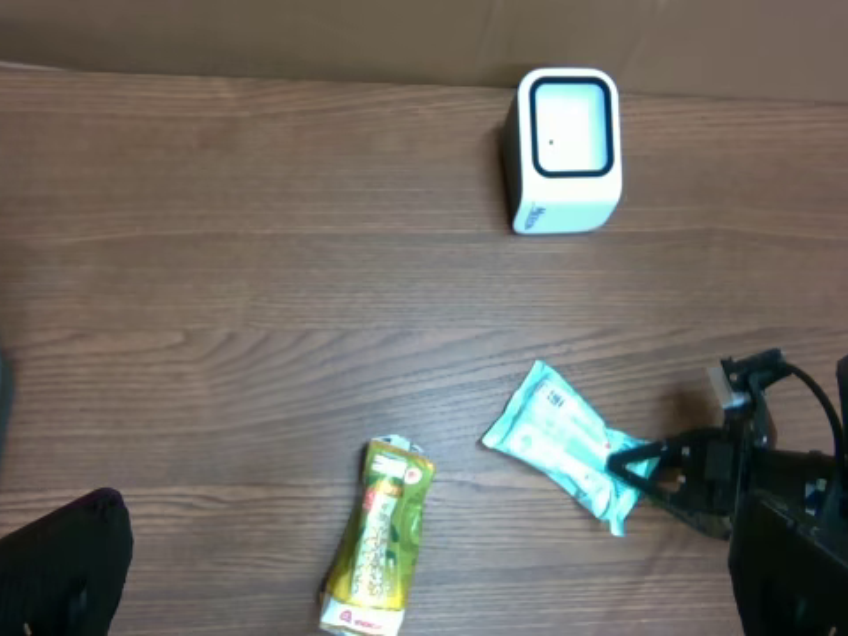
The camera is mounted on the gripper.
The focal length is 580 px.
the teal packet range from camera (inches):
18.4
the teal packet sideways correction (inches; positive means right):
4.1
